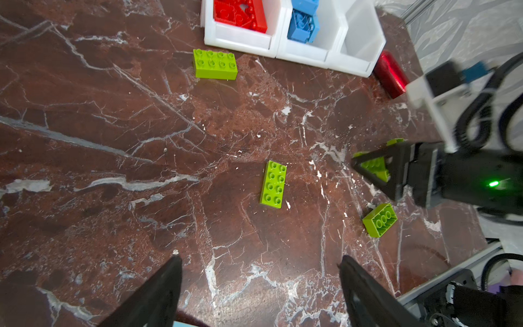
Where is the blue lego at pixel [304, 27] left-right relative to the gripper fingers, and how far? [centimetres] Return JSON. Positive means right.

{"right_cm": 8.8}

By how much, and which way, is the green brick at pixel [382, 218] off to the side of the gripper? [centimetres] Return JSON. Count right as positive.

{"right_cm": 22.8}

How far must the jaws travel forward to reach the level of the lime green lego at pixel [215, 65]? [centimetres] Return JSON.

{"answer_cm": 24.7}

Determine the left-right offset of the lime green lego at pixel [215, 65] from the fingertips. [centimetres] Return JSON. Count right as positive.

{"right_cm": -6.4}

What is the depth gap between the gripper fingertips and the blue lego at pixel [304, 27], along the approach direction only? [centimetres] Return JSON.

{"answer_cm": 35.5}

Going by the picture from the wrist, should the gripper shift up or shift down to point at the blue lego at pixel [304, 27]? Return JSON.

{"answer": "up"}

